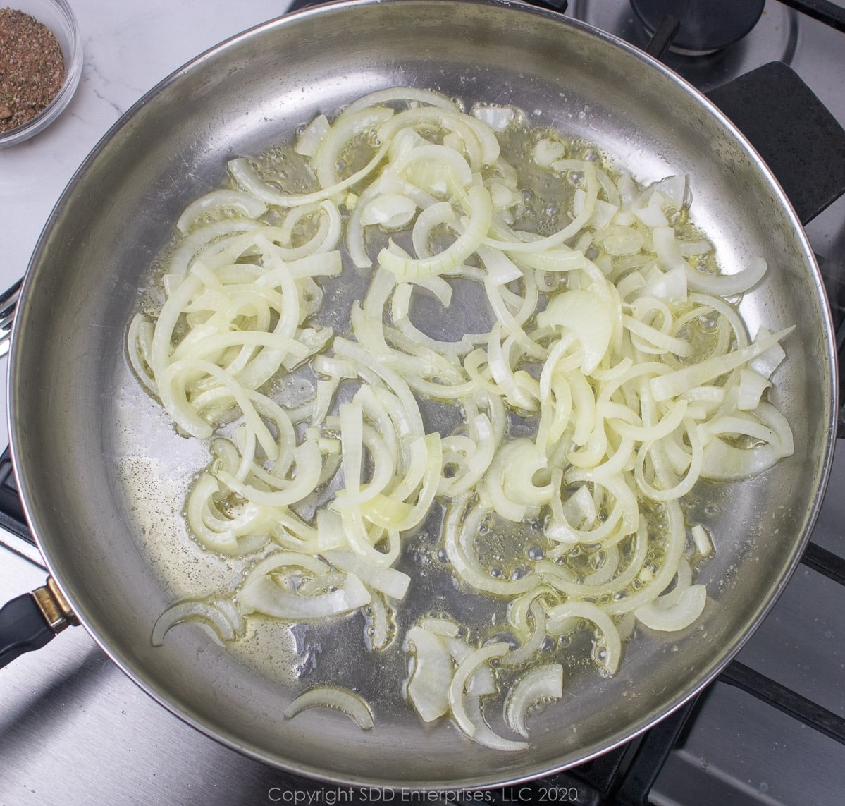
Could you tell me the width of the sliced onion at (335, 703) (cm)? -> 0.9 cm.
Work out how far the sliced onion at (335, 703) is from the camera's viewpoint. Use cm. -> 41.4 cm.
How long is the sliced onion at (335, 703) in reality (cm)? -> 3.4 cm.
